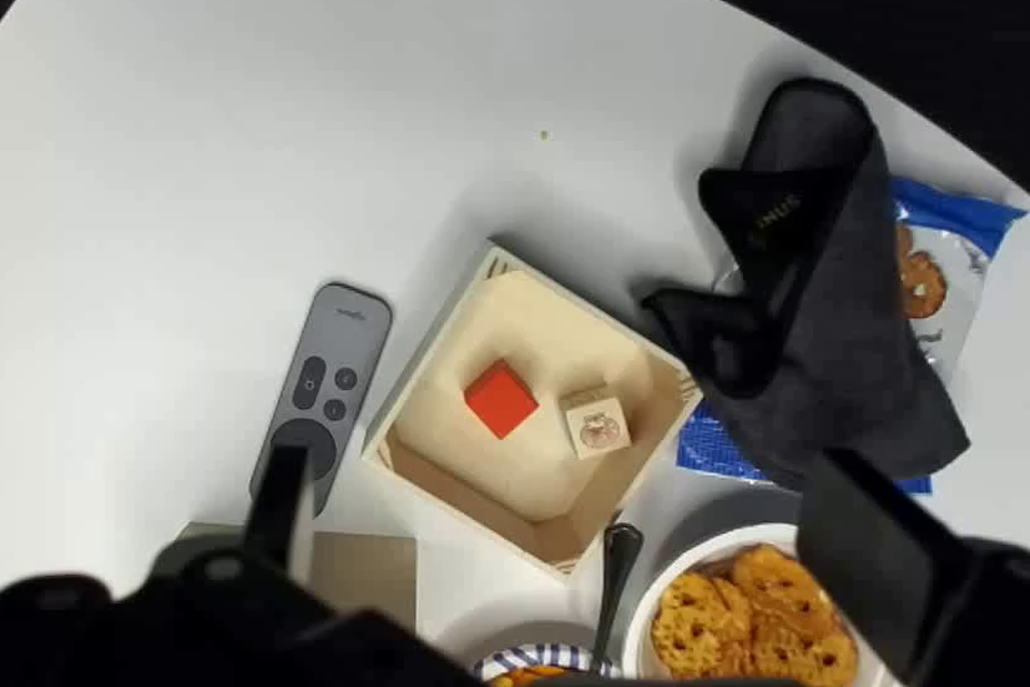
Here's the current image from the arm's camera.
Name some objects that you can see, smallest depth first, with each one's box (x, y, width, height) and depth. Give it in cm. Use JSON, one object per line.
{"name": "dark gray cloth pouch", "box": [641, 79, 328, 411], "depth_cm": 45.7}
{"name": "blue snack bag", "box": [677, 177, 349, 317], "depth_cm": 46.7}
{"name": "wooden block", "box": [561, 387, 70, 72], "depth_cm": 48.7}
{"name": "red cube", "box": [464, 360, 75, 79], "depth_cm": 49.0}
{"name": "gray remote control", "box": [249, 283, 143, 232], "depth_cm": 51.2}
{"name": "black spoon", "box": [592, 521, 51, 151], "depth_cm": 52.0}
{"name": "wooden tray", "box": [363, 244, 337, 331], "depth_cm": 52.2}
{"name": "blue striped bowl", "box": [473, 643, 143, 38], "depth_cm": 52.6}

